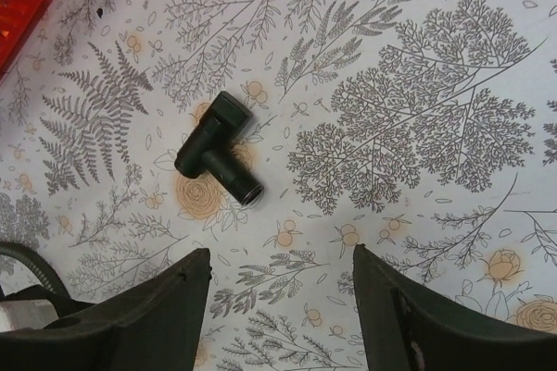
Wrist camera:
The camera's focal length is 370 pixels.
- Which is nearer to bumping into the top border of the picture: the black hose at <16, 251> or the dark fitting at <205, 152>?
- the dark fitting
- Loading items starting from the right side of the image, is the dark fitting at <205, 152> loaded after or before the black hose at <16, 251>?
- before
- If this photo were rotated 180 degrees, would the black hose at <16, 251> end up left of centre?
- no
